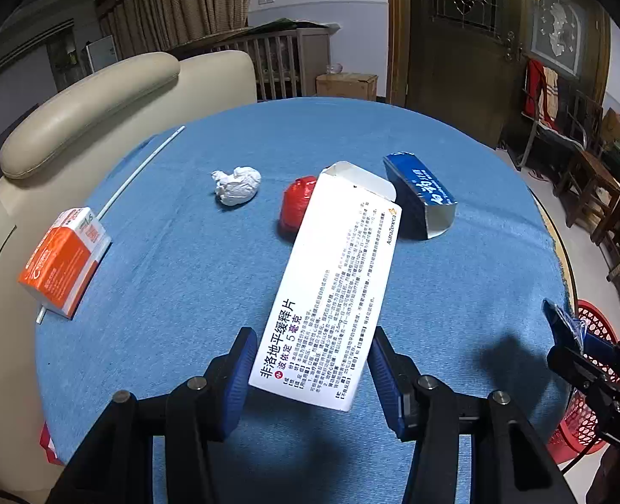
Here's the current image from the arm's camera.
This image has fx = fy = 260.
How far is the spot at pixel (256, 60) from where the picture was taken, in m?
1.676 m.
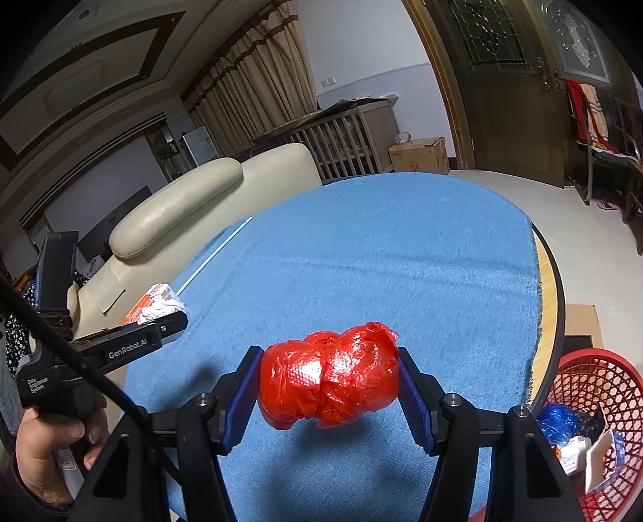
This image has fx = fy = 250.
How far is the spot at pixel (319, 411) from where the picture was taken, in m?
0.083 m.
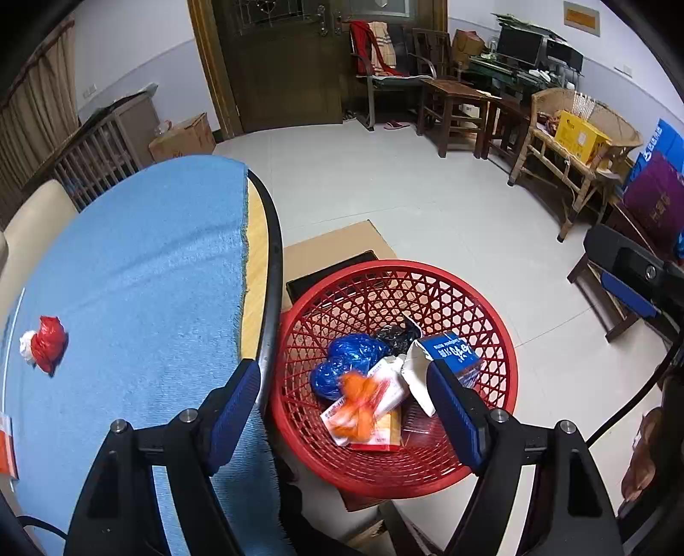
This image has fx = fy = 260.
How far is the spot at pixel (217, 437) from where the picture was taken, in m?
0.065 m.
